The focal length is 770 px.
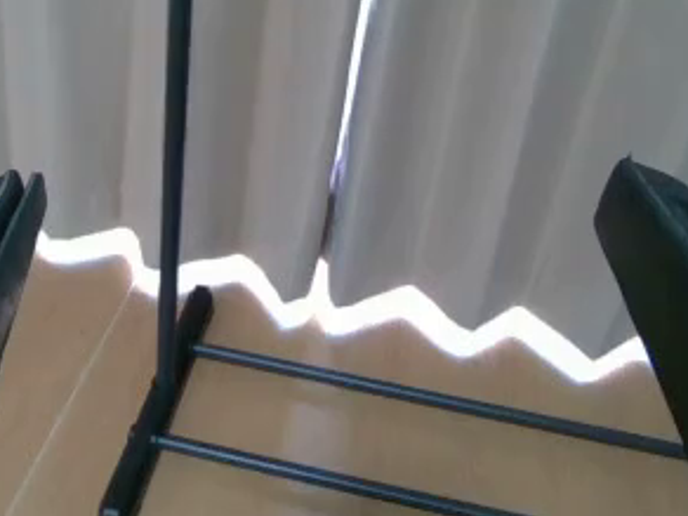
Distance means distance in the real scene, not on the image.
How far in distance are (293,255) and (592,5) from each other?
51.1 centimetres

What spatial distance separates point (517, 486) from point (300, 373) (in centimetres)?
32.3

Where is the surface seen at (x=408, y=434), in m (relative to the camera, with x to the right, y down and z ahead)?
(0.084, 0.240, 1.081)

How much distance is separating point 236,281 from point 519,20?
551mm

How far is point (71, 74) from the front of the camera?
3.279 feet

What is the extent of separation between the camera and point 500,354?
117.6cm

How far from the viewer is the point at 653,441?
1107mm

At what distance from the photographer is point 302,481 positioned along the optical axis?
3.225 feet

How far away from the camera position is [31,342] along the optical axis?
1091mm

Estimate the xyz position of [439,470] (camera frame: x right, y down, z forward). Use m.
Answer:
(0.120, 0.277, 1.042)

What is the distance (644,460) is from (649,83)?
1.715 feet

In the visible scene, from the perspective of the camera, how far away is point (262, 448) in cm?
101.5

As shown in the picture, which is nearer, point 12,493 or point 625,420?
point 12,493

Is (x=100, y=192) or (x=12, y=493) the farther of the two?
(x=100, y=192)

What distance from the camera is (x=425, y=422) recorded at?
1103 mm

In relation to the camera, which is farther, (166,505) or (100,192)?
(100,192)

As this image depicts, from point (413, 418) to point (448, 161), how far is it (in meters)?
0.368

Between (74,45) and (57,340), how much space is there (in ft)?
1.406

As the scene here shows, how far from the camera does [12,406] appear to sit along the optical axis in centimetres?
100.7

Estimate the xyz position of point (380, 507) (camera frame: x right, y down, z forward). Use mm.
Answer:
(41, 310, 981)

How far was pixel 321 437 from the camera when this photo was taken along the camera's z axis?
1045mm
